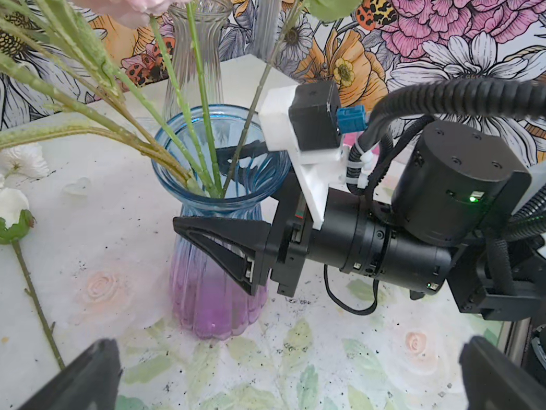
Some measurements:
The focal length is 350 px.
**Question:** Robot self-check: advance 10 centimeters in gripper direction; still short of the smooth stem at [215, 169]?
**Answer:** yes

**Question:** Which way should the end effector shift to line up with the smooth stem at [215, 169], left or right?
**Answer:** left

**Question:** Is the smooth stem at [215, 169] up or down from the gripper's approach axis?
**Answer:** down

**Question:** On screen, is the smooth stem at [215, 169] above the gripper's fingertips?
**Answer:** yes

